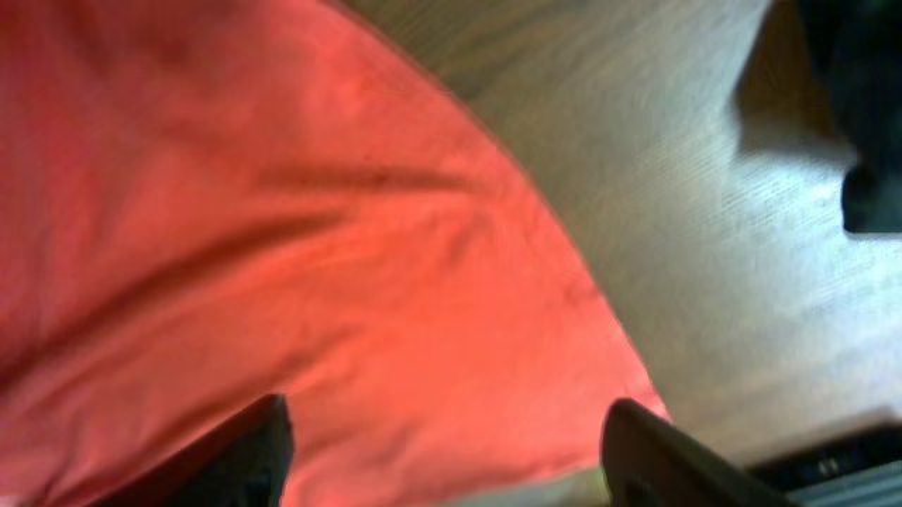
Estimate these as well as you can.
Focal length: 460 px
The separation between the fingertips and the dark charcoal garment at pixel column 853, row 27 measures 6.9 in.
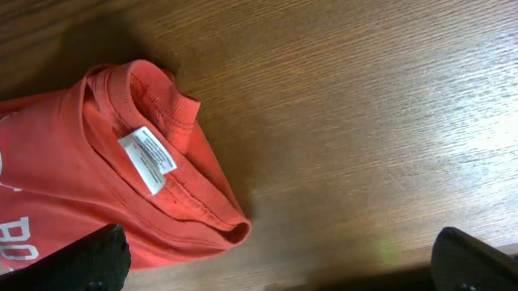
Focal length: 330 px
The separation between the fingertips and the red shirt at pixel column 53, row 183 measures 8.4 in.
